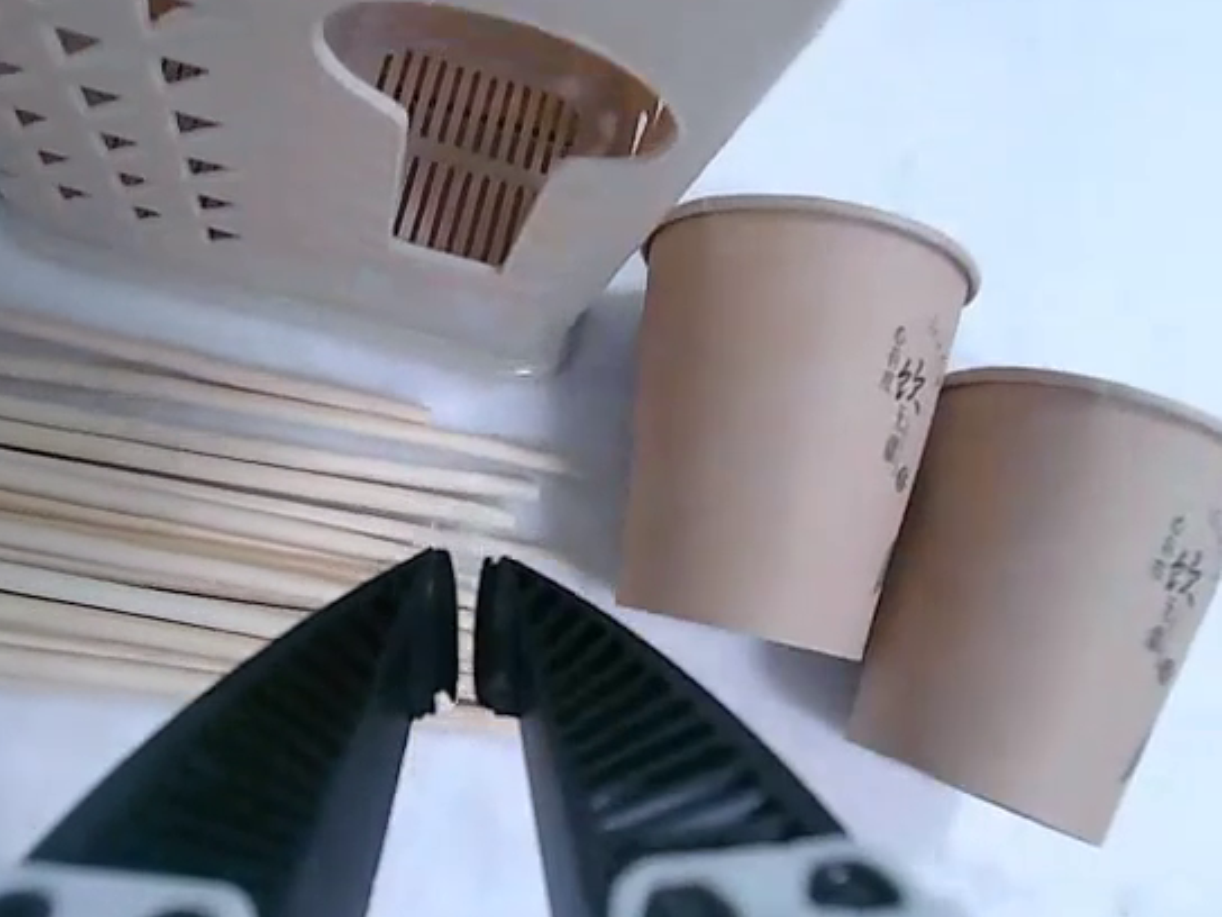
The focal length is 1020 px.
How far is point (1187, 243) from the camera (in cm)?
30.4
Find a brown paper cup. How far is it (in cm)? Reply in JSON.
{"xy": [800, 315], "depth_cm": 19.8}
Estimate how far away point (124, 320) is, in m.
0.25
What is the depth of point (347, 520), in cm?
24.1
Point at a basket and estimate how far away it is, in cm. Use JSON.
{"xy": [340, 174], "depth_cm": 17.6}
